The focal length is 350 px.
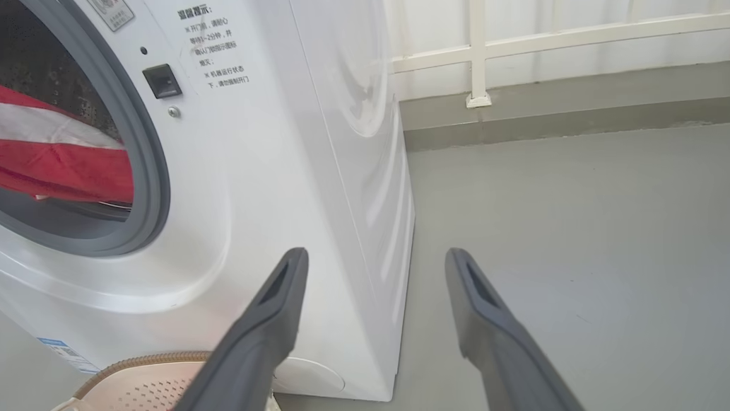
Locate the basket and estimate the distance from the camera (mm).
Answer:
(125, 389), 439 mm

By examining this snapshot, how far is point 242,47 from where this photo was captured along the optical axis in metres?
0.19

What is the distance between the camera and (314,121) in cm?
24.5

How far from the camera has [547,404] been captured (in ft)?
0.18

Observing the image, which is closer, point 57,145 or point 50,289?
point 57,145

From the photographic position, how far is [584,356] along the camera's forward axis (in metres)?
0.43

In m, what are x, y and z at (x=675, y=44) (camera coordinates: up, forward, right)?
(0.411, 0.830, 0.794)

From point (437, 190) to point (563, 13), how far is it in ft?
1.72

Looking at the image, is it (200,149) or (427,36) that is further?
(427,36)

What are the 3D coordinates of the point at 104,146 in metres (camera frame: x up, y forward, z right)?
(0.057, 0.327, -0.251)

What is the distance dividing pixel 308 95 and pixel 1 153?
31.4 cm

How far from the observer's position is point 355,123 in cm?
33.3

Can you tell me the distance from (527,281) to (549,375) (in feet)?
1.77

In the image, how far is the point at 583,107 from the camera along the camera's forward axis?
802mm

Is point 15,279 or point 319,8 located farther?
point 15,279

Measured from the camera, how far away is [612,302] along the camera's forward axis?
48.0cm

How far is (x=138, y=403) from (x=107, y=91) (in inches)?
16.65

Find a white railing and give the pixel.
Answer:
(584, 35)

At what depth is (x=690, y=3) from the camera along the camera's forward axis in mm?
738
